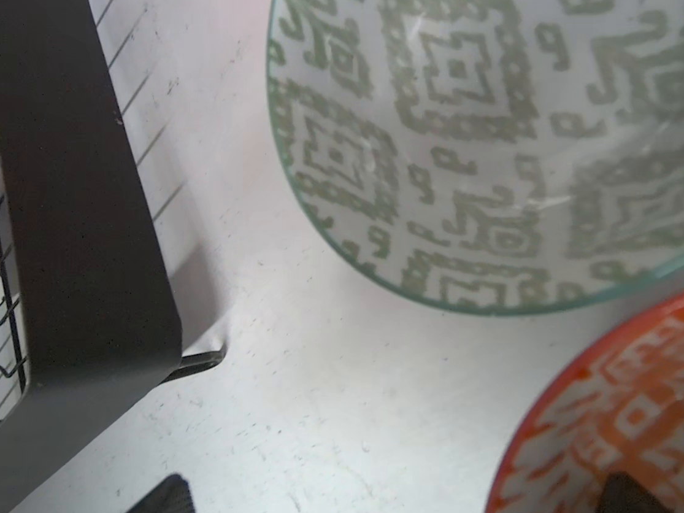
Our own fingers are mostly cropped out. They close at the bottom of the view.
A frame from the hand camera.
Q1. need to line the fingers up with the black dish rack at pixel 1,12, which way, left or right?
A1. Relative to the gripper, the black dish rack at pixel 1,12 is on the left.

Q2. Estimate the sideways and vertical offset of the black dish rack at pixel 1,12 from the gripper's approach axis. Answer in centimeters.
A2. To line the gripper up with the black dish rack at pixel 1,12 in its own frame, it should move 17.7 cm to the left and 9.8 cm up.

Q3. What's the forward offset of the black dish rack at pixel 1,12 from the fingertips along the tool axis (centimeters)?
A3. Along the gripper's pointing direction, the black dish rack at pixel 1,12 lies ahead of the fingertips by 14.4 cm.

